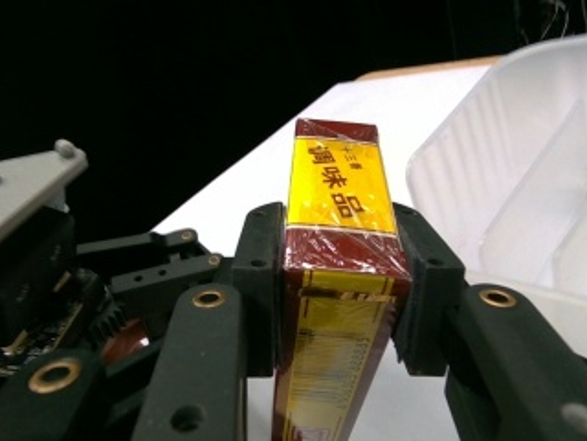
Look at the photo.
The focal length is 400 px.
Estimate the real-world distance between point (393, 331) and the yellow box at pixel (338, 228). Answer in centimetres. 2.6 centimeters
